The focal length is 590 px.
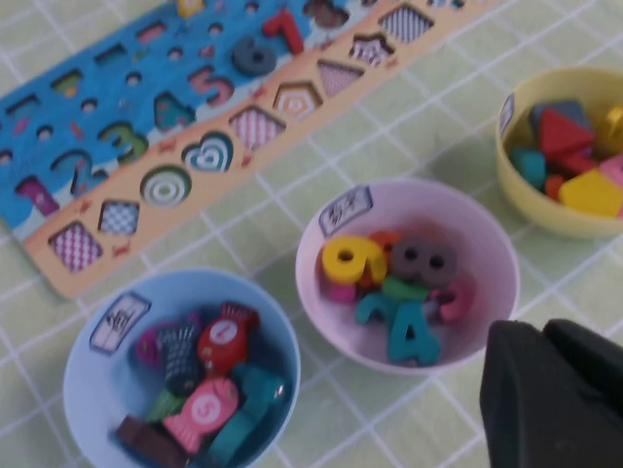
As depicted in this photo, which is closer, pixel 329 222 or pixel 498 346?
pixel 498 346

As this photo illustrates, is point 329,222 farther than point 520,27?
No

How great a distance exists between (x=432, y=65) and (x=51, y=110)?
293mm

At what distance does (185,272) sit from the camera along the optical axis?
333mm

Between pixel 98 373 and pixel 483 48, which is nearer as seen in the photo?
pixel 98 373

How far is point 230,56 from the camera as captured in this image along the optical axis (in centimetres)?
47.0

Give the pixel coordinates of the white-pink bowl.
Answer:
[488, 323]

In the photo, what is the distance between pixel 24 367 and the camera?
0.36m

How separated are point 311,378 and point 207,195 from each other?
0.15 m

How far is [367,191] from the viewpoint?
0.36 meters

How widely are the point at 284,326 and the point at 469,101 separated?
23.3 centimetres

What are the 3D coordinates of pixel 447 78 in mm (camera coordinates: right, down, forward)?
(102, -123, 452)

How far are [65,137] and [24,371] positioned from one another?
0.569 ft

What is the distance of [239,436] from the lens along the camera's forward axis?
0.31 meters

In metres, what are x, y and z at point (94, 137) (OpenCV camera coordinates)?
(-0.160, -0.075, 0.437)

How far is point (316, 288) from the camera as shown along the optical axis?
1.175 ft

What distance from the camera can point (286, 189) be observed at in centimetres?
41.1

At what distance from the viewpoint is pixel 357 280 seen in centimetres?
35.7
